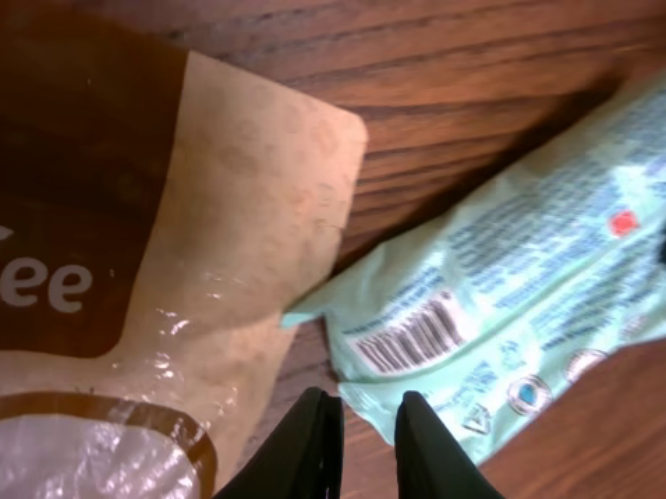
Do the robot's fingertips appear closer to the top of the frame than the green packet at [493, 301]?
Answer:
No
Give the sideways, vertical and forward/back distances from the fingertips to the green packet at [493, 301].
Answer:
Right: 1.3in, then up: 0.5in, then forward: 0.8in
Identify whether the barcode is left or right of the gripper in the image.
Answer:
Right
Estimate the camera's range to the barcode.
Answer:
Roughly 4.4in
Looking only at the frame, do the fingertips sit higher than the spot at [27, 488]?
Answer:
Yes
